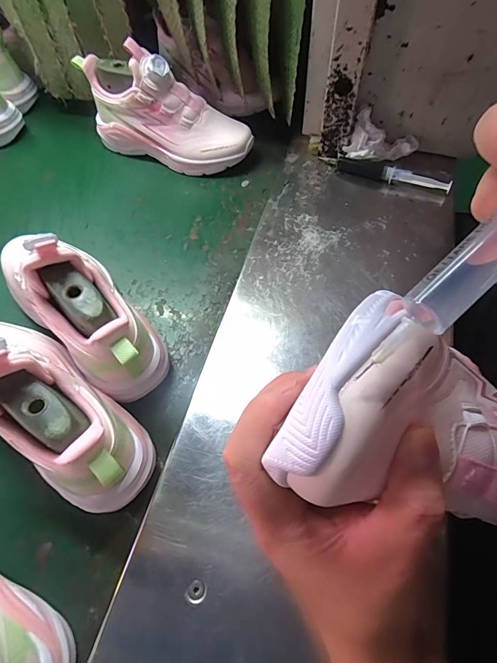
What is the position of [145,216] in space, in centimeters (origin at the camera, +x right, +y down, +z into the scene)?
(-14.2, -16.1, 54.1)

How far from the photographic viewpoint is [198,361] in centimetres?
42.5

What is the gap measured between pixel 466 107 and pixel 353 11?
0.617 ft

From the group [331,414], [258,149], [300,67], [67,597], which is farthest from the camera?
[258,149]

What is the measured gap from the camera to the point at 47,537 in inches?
13.36

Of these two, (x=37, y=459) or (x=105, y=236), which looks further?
(x=105, y=236)

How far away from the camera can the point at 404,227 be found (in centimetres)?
46.9

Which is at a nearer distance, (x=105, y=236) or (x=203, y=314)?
(x=203, y=314)

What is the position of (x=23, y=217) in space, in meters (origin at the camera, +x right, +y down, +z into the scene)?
(-0.307, -0.156, 0.538)

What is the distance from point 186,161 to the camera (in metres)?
0.57

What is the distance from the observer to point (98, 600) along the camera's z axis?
1.030 feet

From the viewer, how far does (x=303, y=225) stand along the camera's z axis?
47.9 cm

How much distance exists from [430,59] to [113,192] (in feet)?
1.48

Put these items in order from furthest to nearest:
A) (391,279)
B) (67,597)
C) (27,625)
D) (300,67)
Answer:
(300,67) > (391,279) > (67,597) > (27,625)

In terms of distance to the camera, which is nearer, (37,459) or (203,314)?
(37,459)

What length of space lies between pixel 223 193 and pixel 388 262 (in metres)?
0.26

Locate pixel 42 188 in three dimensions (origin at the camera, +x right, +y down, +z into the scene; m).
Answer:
(-0.307, -0.213, 0.584)

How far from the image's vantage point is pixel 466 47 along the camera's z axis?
1.405 feet

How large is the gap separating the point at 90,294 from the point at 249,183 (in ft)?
1.08

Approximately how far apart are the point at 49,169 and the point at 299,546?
2.161ft

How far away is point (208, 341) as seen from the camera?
0.44 m

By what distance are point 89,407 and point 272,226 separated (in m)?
0.30

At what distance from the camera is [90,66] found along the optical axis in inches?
21.17
